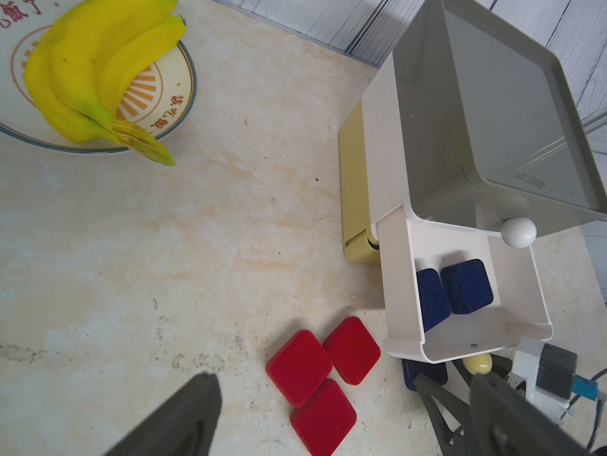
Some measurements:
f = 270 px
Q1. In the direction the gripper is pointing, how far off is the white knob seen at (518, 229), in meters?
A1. It's 0.159 meters.

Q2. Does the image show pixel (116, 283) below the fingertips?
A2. No.

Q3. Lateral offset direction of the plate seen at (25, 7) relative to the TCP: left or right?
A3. Pretty sure it's left.

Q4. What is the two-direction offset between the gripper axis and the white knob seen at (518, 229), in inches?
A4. You'd move 6.5 inches right and 1.1 inches down.

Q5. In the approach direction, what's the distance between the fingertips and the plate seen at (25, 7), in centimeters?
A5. The plate seen at (25, 7) is 27.9 centimeters ahead.

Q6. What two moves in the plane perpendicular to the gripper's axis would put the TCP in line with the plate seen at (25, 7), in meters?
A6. You'd move 0.316 meters left and 0.148 meters up.

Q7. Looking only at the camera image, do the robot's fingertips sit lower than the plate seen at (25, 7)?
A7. Yes.

